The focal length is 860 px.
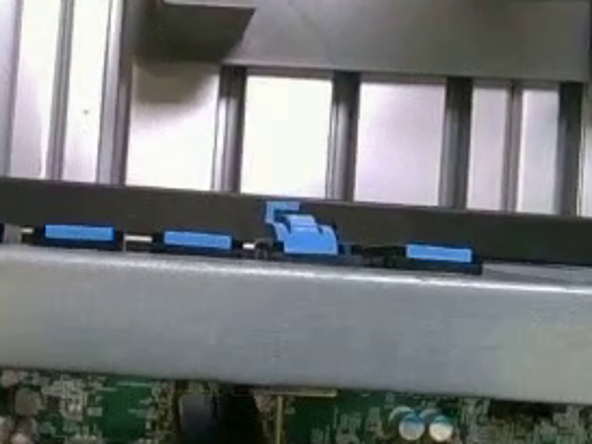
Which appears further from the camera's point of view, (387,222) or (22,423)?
(387,222)

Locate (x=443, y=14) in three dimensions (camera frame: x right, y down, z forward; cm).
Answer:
(4.9, -7.2, 30.3)

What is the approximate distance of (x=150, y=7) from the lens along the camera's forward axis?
28.9 centimetres

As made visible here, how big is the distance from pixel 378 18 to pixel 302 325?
198 mm

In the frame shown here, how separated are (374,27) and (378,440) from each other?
0.452 feet

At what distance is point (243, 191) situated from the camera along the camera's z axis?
295mm

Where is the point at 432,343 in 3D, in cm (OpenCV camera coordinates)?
(1.9, 1.7, 12.7)

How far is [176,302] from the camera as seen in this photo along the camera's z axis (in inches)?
4.72

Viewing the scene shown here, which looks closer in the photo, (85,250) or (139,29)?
(85,250)

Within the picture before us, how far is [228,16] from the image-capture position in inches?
10.27

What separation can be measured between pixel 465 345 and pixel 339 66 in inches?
7.27

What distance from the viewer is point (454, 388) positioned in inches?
5.03

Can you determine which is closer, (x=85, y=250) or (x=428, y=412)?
(x=85, y=250)

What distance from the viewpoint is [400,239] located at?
0.938 feet

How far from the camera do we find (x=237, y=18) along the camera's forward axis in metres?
0.264

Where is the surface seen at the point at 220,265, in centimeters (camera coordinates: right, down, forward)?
(-1.1, 0.6, 12.2)

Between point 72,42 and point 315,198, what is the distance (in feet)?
0.327

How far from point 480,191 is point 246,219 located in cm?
8.6

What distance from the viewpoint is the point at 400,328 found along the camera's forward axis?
0.413ft

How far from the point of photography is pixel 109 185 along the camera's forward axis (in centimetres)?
27.8

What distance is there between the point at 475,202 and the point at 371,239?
0.048 m

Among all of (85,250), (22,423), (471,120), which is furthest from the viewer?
(471,120)

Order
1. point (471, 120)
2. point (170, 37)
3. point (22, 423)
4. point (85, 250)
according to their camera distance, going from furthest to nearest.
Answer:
point (471, 120), point (170, 37), point (22, 423), point (85, 250)
